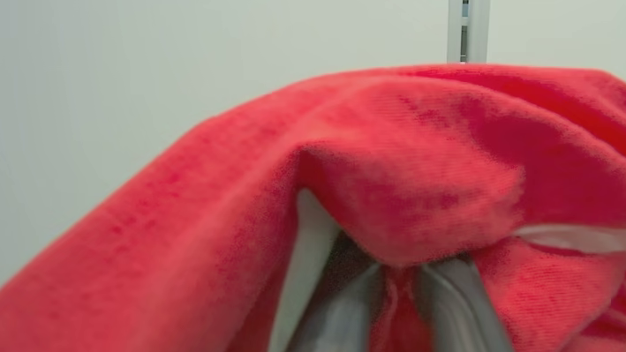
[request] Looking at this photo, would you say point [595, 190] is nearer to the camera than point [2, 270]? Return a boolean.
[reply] True
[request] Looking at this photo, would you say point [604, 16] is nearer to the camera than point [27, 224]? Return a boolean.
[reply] False
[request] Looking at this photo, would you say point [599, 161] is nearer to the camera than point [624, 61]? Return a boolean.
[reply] True
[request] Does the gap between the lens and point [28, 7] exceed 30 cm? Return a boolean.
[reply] True
